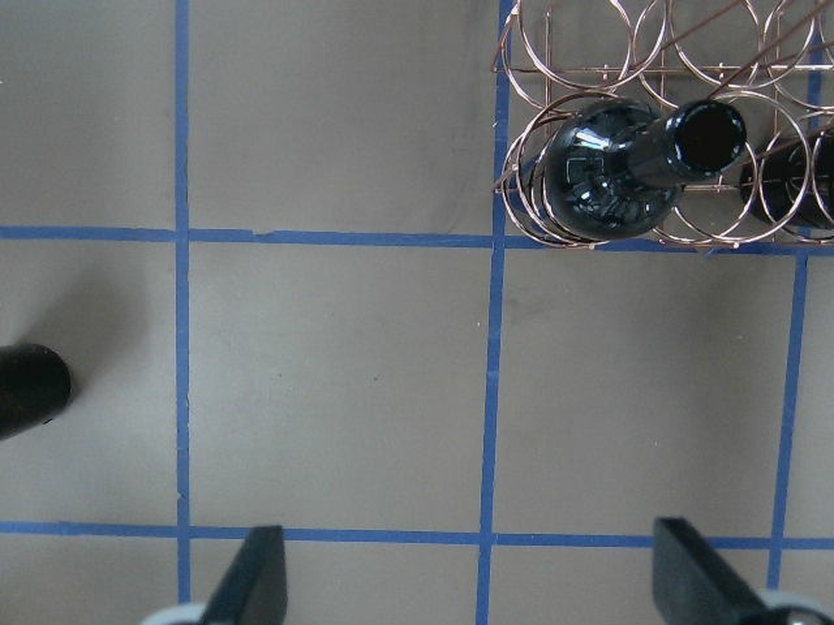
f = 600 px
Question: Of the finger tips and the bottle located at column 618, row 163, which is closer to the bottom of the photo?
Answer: the finger tips

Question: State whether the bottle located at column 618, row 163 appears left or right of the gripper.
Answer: right

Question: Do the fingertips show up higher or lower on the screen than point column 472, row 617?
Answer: higher

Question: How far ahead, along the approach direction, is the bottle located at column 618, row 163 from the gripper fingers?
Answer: 12.5 cm

